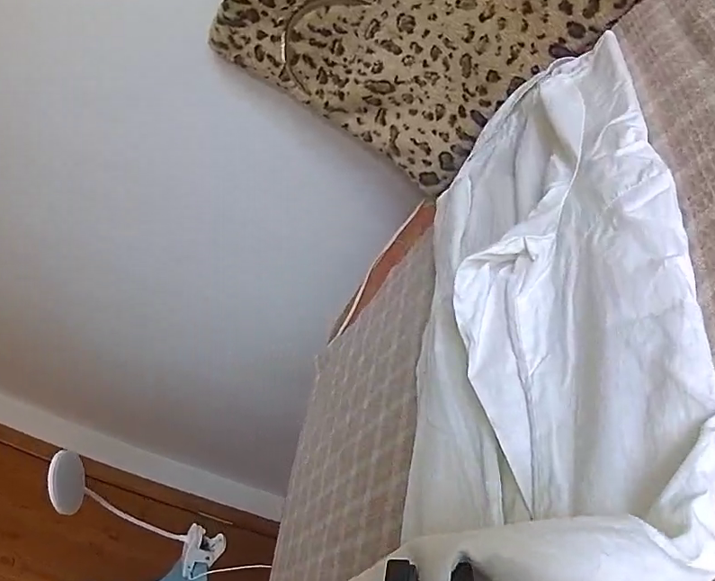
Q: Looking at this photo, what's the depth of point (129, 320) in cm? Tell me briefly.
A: Around 119.6 centimetres.
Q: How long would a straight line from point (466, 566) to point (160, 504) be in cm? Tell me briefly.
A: 193.0 centimetres or so.
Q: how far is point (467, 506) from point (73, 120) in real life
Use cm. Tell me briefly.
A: Around 83.1 centimetres.
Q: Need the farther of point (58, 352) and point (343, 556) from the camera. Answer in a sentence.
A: Point (58, 352) is the farther one.
